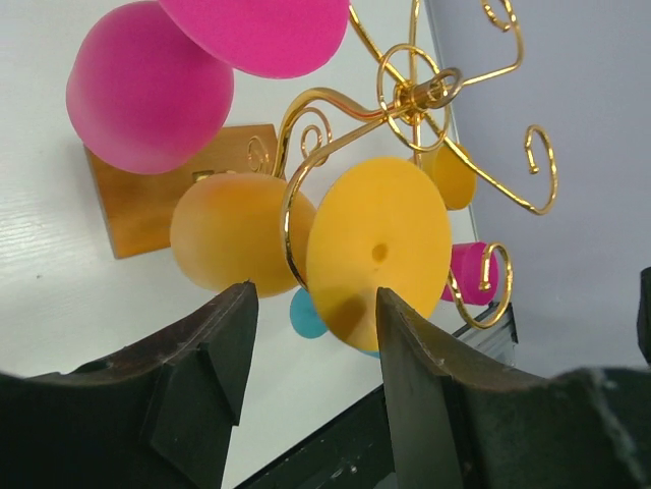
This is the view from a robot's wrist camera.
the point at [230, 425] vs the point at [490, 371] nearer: The point at [490, 371].
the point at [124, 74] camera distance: 179 mm.
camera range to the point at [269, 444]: 502 mm.
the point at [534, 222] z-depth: 764 mm.
